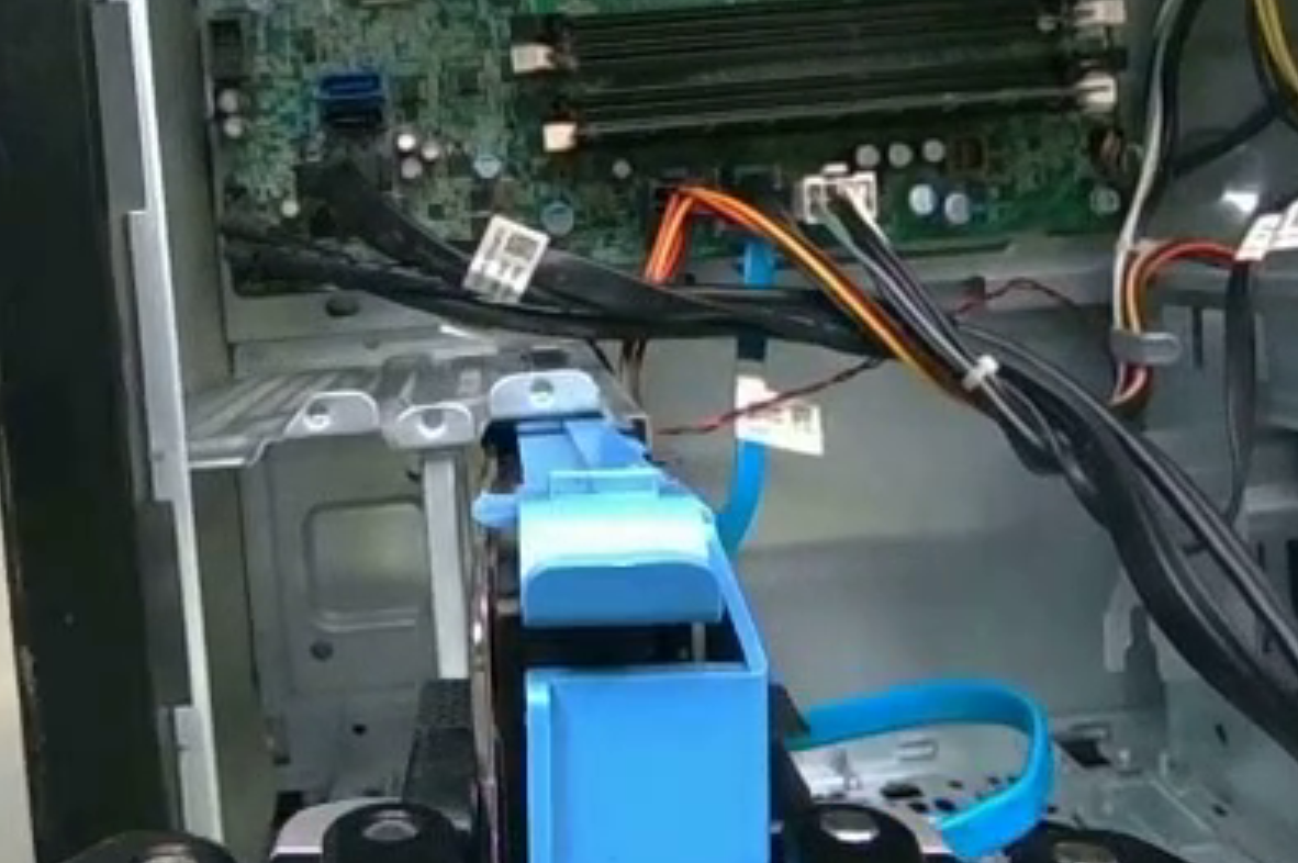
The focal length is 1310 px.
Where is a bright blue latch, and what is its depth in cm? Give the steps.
Location: (647, 752)
Endpoints: (524, 715), (767, 688)
Span in the image = √((767 - 524)² + (715 - 688)²) = 244 px
Real span ≈ 2.1 cm
Distance = focal length × real span / span in the image = 1310 × 2.1 / 244 = 11.3 cm
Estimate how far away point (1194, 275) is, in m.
0.318
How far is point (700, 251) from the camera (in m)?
0.330
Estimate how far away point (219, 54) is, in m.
0.350
